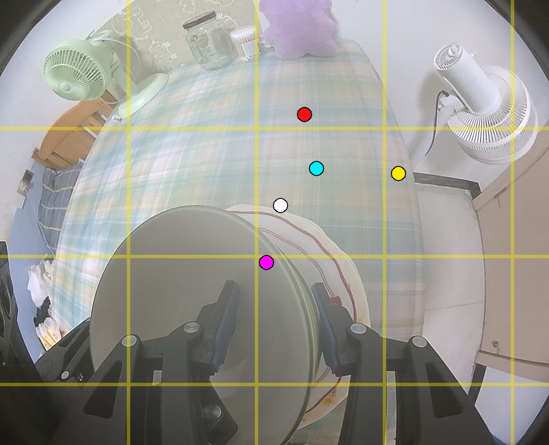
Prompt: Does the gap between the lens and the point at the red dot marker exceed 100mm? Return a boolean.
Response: True

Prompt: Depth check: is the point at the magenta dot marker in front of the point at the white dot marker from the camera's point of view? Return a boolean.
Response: True

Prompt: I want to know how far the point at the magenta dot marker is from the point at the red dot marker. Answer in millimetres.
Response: 246mm.

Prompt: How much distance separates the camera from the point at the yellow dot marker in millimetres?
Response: 199mm.

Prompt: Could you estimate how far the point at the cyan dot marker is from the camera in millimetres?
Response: 221mm.

